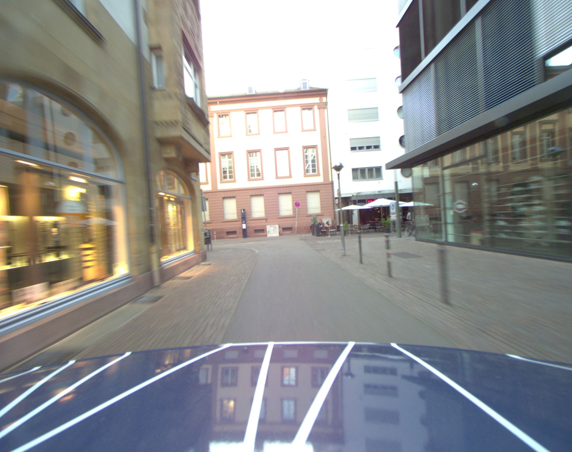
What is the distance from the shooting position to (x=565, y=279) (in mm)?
5408

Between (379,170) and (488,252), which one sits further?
(379,170)

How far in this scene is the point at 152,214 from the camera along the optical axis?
5833 mm

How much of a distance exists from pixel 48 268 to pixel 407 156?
1562cm

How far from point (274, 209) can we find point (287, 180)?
307 cm

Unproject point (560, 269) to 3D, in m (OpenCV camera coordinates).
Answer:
(6.54, 1.04, 6.16)

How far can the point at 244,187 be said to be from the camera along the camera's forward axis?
74.9 ft

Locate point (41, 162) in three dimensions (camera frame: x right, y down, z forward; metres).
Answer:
(-4.89, -1.26, 4.44)

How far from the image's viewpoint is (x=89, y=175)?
5.63m

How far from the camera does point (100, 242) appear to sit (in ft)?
15.1

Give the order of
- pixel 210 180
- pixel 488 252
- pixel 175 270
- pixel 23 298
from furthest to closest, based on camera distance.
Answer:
pixel 210 180, pixel 488 252, pixel 175 270, pixel 23 298

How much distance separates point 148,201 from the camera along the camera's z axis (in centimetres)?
573

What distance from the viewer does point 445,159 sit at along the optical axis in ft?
32.3

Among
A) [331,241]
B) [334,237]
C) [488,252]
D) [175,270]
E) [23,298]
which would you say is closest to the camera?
[23,298]

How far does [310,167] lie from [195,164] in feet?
54.0

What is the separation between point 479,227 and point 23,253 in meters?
13.4

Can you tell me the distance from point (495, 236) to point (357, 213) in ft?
48.4

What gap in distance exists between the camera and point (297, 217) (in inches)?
904

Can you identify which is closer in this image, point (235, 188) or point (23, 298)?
point (23, 298)

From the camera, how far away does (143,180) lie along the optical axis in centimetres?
534

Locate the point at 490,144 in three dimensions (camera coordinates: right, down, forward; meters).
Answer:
(6.55, -2.63, 8.10)

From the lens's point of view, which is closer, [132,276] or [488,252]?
[132,276]

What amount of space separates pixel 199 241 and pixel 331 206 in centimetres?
1618
